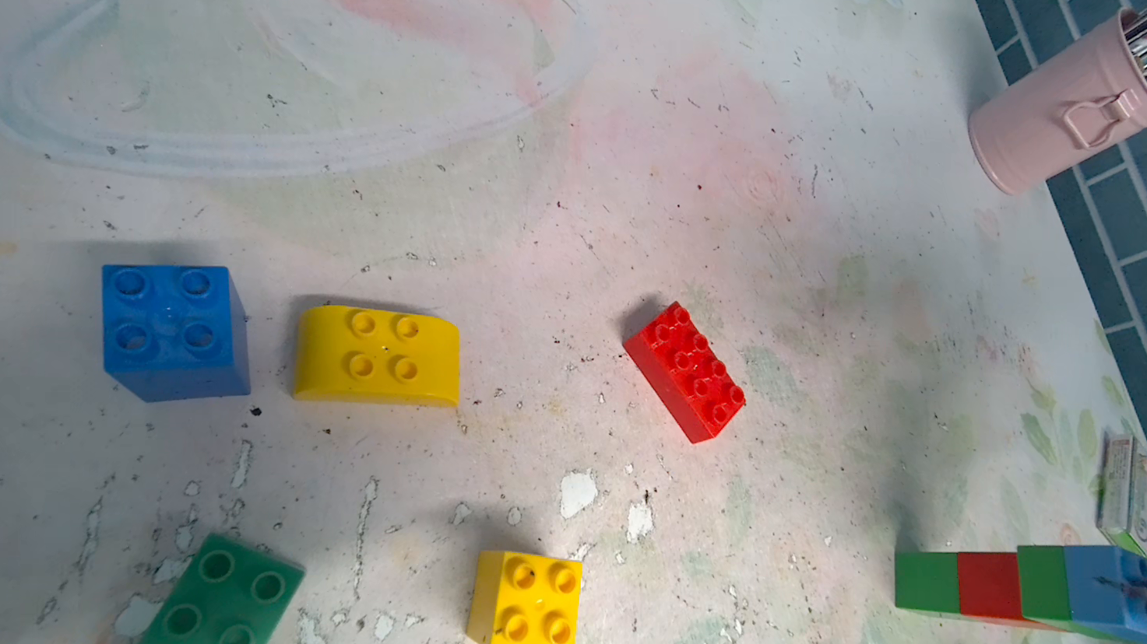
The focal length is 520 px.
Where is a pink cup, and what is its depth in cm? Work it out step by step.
Position in the image: (1082, 101)
Endpoints: (1044, 63), (1094, 153)
Size in pixels = sqrt((1094 - 1044)**2 + (153 - 63)**2) = 103 px
Real size ~ 8.8 cm
Depth = focal length * real size / size in pixels = 520 * 8.8 / 103 = 44.4 cm
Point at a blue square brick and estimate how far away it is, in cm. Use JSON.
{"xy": [174, 315], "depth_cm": 16.3}
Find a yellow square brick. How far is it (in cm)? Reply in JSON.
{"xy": [527, 590], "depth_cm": 18.8}
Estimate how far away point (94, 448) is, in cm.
17.7
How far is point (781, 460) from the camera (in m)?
0.306
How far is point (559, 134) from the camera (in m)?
0.293
